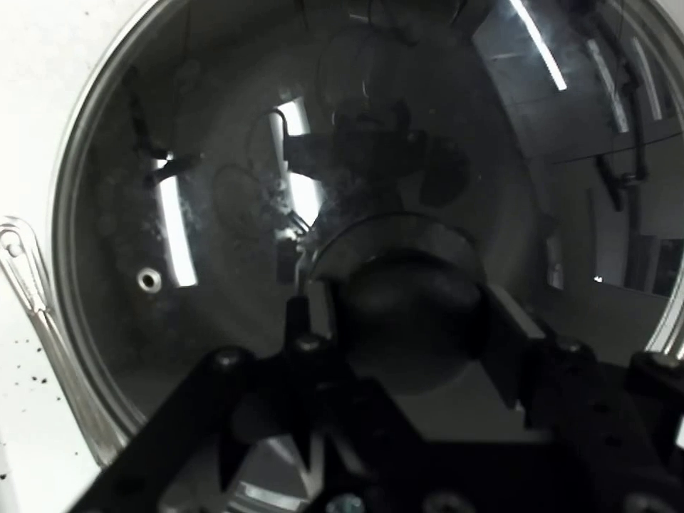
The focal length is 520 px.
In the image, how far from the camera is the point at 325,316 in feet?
0.466

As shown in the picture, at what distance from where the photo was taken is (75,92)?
29.8cm

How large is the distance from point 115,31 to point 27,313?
19.0cm

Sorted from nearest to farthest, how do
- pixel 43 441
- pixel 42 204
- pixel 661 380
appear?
pixel 661 380 < pixel 42 204 < pixel 43 441

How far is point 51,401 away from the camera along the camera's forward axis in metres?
0.358

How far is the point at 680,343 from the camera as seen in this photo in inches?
8.04

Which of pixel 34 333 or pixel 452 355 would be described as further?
pixel 34 333

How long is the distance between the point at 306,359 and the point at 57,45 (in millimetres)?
273

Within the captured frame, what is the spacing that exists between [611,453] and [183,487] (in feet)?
0.230

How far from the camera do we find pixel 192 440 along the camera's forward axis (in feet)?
0.303

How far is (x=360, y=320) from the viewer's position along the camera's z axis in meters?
0.153

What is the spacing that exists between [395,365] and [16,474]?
0.363 meters

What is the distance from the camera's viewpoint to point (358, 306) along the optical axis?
0.500ft

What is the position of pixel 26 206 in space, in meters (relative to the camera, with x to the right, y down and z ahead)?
(-0.199, -0.032, 0.316)

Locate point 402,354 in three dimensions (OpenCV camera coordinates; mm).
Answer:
(18, 29, 154)

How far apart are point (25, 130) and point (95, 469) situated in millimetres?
245

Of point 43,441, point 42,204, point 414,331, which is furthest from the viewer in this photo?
point 43,441

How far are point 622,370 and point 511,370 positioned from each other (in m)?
0.025

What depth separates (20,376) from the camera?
35.1 centimetres

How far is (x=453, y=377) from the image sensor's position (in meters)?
0.159

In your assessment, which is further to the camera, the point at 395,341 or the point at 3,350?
the point at 3,350

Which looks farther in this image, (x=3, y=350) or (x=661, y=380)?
(x=3, y=350)

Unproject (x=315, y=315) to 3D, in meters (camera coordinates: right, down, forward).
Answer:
(-0.007, 0.016, 0.143)
